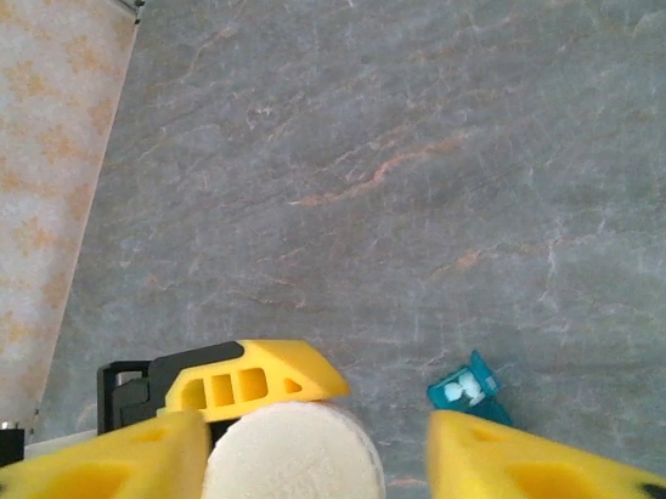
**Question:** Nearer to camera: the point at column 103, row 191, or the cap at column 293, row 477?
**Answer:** Of the point at column 103, row 191 and the cap at column 293, row 477, the camera is closer to the cap at column 293, row 477.

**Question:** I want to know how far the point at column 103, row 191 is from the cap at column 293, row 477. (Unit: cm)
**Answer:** The actual distance between the point at column 103, row 191 and the cap at column 293, row 477 is close to 64.8 centimetres.

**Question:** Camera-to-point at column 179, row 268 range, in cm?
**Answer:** The depth of the point at column 179, row 268 is 54.5 centimetres.

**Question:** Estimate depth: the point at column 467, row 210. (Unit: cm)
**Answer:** Along the camera's viewing axis, the point at column 467, row 210 is 38.3 centimetres out.

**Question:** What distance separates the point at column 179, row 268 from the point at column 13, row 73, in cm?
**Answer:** From the point at column 179, row 268 to the point at column 13, row 73 it is 37.8 centimetres.

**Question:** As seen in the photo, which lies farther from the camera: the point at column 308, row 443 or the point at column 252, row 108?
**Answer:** Of the pair the point at column 308, row 443 and the point at column 252, row 108, the one farther out is the point at column 252, row 108.

